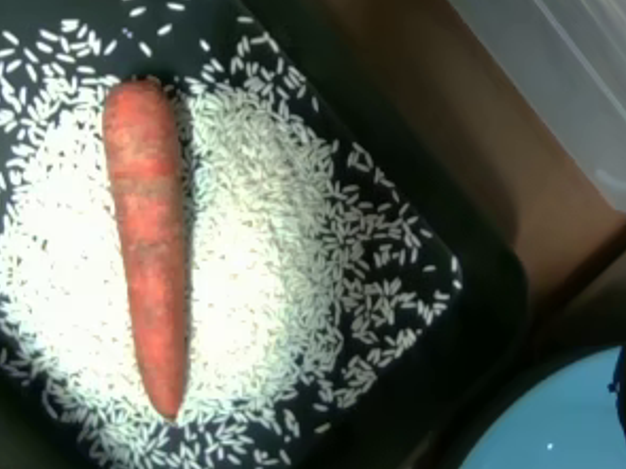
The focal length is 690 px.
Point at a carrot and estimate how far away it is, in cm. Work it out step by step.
Location: (138, 119)
Endpoints: (133, 81), (175, 417)
Apparent size = sqrt((175 - 133)^2 + (417 - 81)^2) = 339 px
True size: about 13.1 cm
Depth = focal length * true size / apparent size = 690 * 13.1 / 339 = 26.7 cm
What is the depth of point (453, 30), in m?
0.31
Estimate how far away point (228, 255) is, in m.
0.28
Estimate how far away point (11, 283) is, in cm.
26.5
